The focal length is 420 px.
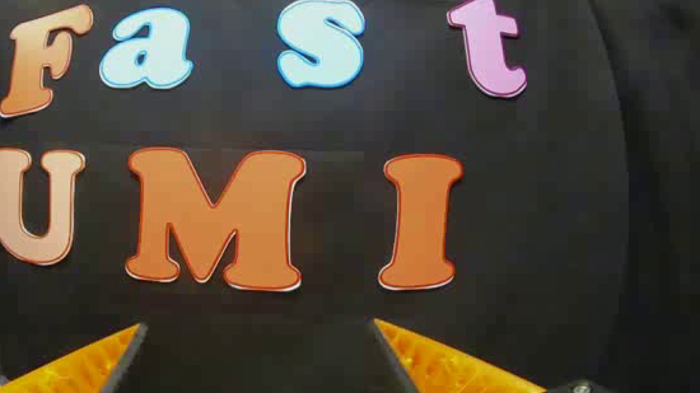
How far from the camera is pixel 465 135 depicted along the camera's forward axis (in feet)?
2.647

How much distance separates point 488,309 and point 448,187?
29.7 centimetres

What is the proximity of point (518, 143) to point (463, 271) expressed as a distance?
1.027 ft

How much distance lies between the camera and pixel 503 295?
79.9cm

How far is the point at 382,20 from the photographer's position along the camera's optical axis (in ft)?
2.651

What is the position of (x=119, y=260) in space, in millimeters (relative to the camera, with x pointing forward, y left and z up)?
(741, 455, -159)

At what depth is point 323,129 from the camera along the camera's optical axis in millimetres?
785

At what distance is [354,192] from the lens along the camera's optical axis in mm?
783

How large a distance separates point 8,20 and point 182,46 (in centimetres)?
58.3

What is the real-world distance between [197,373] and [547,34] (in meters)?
1.134

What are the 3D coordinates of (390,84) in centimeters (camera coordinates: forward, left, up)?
(80.0, -8.6, 25.0)

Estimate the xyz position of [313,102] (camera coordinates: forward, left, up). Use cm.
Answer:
(78.7, 6.6, 20.8)

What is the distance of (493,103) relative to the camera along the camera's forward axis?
32.10 inches

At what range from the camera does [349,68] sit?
0.794 metres

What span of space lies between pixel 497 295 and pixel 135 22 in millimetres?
1035

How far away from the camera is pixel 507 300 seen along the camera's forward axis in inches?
31.45

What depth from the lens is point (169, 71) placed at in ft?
2.528

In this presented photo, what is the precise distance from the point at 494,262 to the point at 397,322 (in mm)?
231
